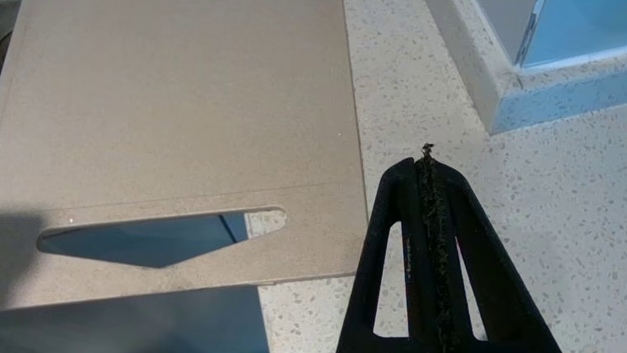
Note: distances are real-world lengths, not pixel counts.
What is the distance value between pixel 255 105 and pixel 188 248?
10.7cm

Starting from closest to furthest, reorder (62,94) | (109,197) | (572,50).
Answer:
(572,50) < (109,197) < (62,94)

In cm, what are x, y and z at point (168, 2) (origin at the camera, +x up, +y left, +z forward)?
(13.8, 11.3, 44.0)

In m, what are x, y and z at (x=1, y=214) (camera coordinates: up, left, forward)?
(-0.024, 0.195, 0.355)

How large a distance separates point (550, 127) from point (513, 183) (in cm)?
5.5

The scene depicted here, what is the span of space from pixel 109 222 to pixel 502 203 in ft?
0.806

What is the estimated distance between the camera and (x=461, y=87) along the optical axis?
37.6 centimetres

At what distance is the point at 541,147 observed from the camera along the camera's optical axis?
345mm

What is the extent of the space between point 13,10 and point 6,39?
0.056 meters

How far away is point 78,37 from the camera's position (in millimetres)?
429

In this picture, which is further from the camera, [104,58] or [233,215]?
[104,58]

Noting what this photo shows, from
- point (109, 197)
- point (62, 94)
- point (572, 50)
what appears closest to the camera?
point (572, 50)

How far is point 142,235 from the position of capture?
35.1 cm

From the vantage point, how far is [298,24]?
417 millimetres

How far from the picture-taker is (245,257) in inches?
12.61

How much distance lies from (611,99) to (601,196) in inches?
2.92

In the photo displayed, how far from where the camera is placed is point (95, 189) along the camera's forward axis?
1.172 ft

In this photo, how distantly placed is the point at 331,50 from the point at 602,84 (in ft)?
0.629

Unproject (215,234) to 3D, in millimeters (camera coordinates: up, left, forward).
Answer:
(-38, 62, 351)

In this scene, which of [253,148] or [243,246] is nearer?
[243,246]

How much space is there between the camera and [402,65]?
15.37 inches

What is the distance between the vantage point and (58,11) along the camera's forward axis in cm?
44.4
